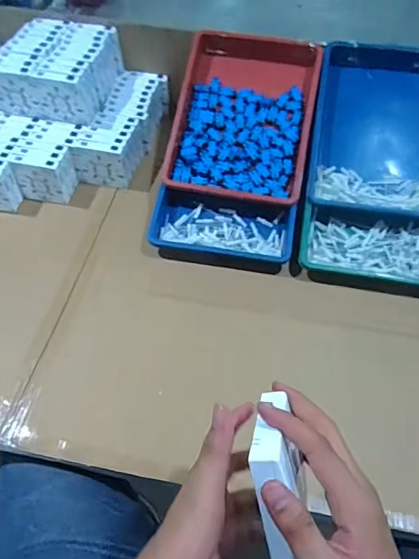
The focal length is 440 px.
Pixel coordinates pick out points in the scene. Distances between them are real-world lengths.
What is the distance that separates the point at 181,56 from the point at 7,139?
376 mm

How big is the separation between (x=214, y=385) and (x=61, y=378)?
0.709 feet

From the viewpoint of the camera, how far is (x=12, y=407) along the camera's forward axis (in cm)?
59.0

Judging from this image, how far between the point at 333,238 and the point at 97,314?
0.41 metres

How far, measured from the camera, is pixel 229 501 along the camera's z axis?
14.46 inches

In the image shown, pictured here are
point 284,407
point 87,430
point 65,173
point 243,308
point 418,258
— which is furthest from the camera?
point 65,173

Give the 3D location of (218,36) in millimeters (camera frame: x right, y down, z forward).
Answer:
(17, -457, 823)

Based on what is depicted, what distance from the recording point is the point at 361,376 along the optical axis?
0.62 m

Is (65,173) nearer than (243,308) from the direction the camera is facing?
No

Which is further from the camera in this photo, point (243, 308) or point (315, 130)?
point (315, 130)

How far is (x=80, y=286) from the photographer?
27.52 inches

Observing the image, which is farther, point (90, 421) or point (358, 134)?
point (358, 134)

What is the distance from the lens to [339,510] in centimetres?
28.9

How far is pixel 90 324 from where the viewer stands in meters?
0.66

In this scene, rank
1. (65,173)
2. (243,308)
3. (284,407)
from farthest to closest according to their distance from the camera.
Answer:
1. (65,173)
2. (243,308)
3. (284,407)

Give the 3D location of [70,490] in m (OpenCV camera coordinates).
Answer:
(-0.169, 0.256, 0.533)

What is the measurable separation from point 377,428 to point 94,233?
0.54 metres

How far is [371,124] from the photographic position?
2.599 ft

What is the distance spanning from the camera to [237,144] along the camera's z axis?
30.85 inches

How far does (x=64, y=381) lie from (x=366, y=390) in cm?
42.4

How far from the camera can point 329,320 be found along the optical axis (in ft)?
2.10

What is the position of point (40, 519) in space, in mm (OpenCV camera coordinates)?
(-192, 273, 498)

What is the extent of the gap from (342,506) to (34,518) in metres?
0.38
